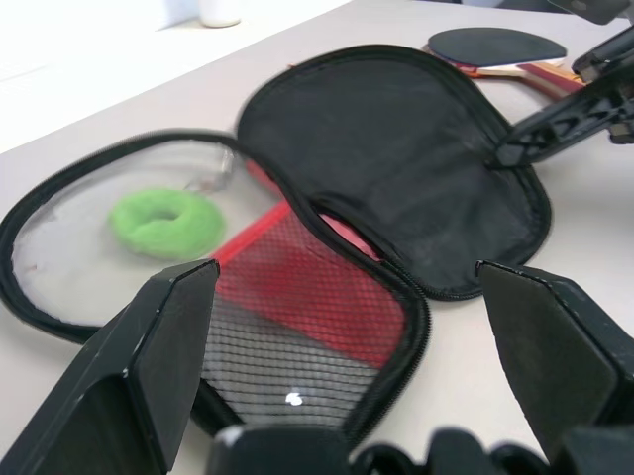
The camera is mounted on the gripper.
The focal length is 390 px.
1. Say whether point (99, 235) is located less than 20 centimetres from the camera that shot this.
no
